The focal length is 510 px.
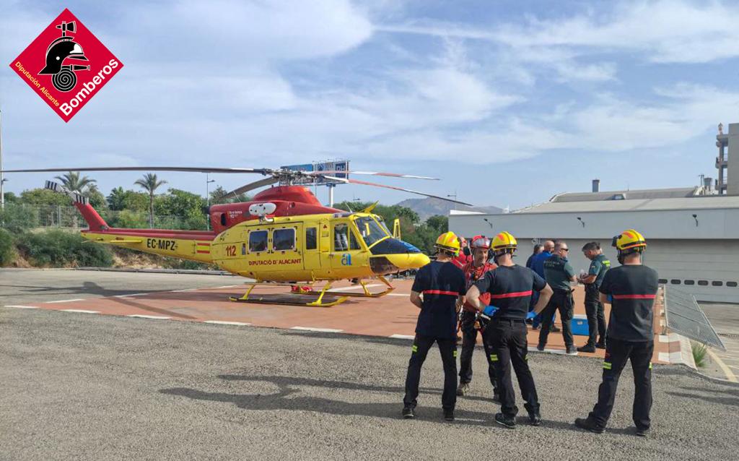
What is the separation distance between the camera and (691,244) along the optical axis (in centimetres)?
2788

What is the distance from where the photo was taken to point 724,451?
440cm

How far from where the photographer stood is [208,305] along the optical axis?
13891 mm

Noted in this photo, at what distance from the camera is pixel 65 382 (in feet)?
20.8

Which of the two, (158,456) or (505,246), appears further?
(505,246)

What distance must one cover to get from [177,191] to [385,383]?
71479 mm

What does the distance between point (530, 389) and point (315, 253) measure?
28.8ft

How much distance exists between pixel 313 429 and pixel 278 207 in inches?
390

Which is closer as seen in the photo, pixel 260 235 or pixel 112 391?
pixel 112 391

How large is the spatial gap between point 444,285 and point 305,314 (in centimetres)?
738

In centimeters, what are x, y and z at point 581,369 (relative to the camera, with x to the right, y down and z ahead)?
(299, 196, 716)

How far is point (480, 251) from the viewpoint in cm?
608

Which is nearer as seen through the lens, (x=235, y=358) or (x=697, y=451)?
(x=697, y=451)

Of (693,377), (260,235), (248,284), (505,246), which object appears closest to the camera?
(505,246)

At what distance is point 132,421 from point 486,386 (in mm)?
4019

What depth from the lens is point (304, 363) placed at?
24.0 ft

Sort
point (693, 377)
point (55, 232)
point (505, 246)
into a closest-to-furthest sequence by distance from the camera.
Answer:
point (505, 246) → point (693, 377) → point (55, 232)

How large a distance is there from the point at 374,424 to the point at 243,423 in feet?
4.22

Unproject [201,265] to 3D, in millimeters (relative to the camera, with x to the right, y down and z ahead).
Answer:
(-12568, 2622, 38031)

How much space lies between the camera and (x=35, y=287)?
59.4ft

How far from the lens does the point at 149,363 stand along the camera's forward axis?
7.28 metres

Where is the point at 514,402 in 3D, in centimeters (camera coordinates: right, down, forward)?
(140, 165, 490)

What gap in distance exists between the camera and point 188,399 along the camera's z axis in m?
5.70
